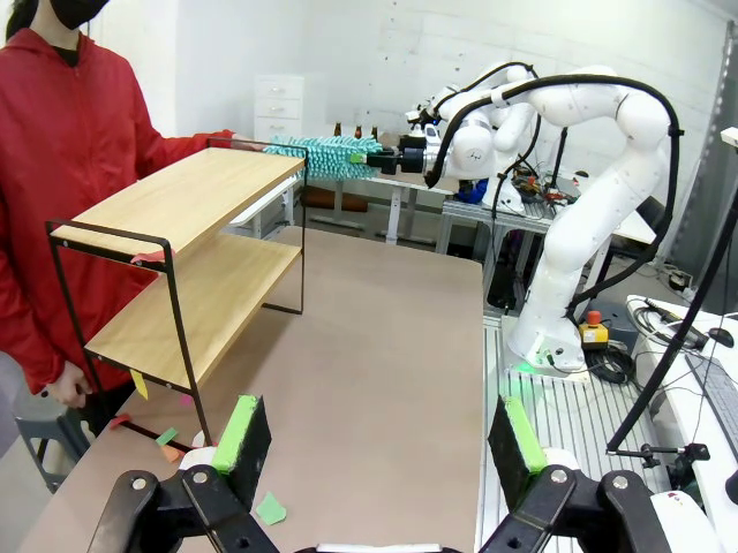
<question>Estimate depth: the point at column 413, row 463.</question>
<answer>60.0 centimeters</answer>
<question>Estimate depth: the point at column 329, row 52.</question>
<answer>328.0 centimeters</answer>
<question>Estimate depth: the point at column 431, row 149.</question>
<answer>95.8 centimeters</answer>
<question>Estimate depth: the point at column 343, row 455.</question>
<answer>60.0 centimeters</answer>
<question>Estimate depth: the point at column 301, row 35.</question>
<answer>302.0 centimeters</answer>
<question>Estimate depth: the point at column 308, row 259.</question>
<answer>108.6 centimeters</answer>
